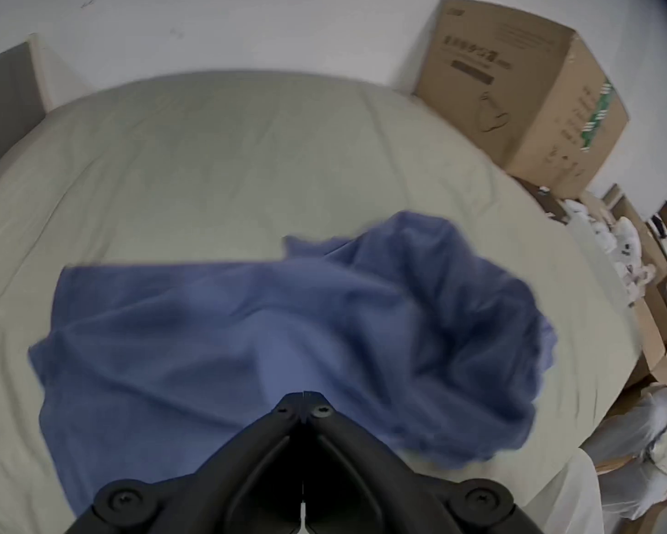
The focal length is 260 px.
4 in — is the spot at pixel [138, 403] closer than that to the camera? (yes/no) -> no
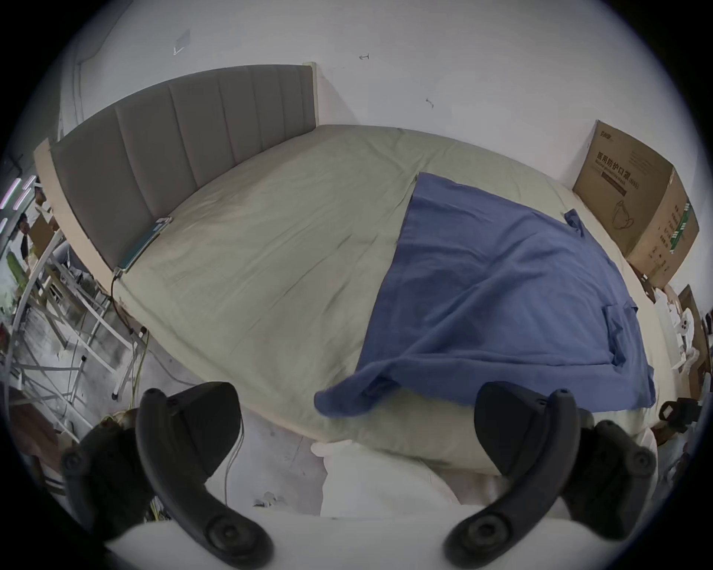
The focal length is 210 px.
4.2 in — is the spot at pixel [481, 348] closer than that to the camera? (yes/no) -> no
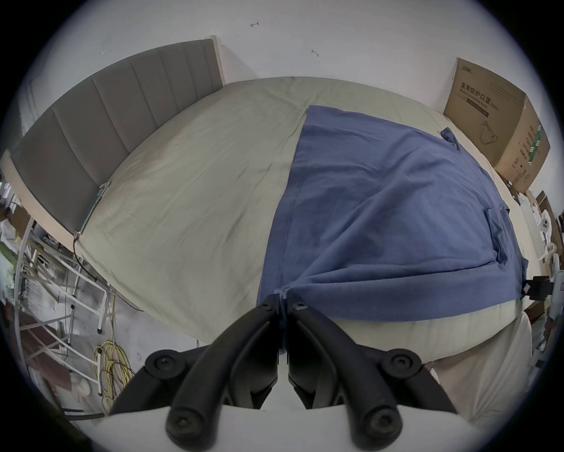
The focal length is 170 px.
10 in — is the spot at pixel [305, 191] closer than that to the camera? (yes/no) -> yes
